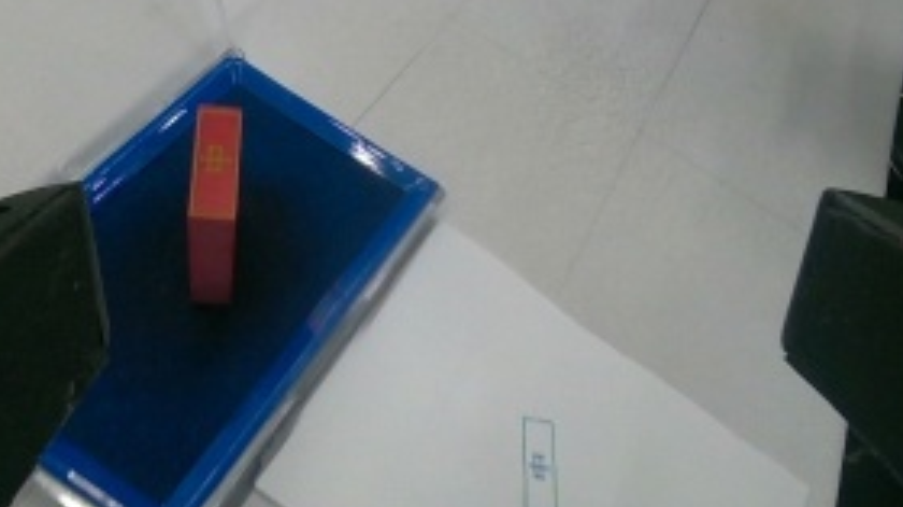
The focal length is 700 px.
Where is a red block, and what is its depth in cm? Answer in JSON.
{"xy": [214, 195], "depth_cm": 15.5}
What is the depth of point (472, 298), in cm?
22.7
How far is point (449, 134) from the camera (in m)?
0.261
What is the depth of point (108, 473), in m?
0.162
